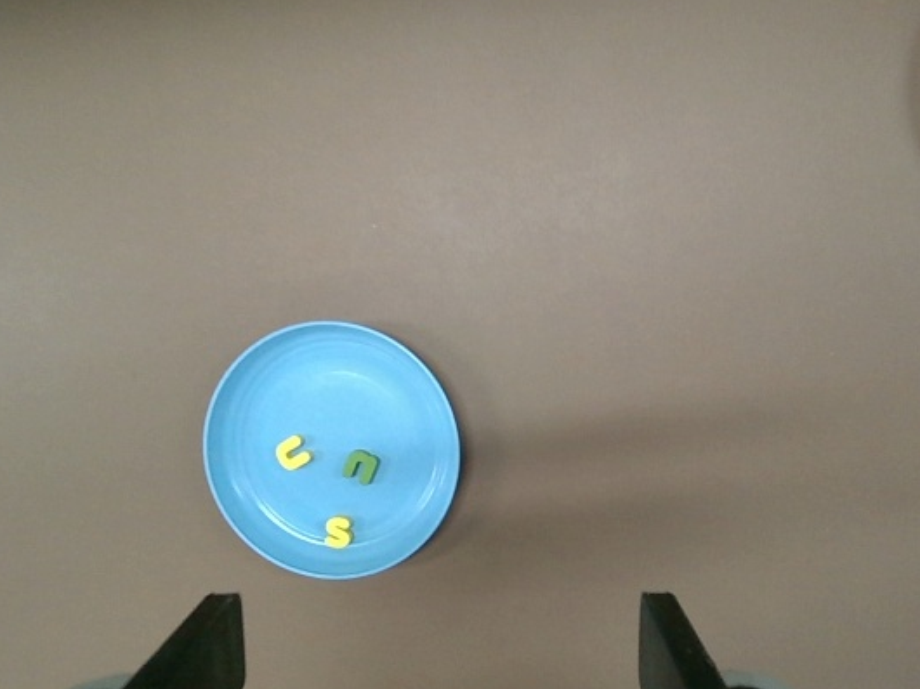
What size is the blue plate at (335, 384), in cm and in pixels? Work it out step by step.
True span ≈ 19.9 cm
Edges: (239, 357), (424, 542)
Span in pixels = sqrt((424 - 239)^2 + (542 - 357)^2) = 262 px
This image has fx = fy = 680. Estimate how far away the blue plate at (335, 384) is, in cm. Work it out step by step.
Depth = focal length * true span / span in pixels = 680 * 19.9 / 262 = 51.6 cm
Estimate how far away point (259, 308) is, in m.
0.53
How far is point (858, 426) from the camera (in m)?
0.50
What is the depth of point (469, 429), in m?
0.52
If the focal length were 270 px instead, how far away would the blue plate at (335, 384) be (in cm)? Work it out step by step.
Depth = focal length * true span / span in pixels = 270 * 19.9 / 262 = 20.5 cm
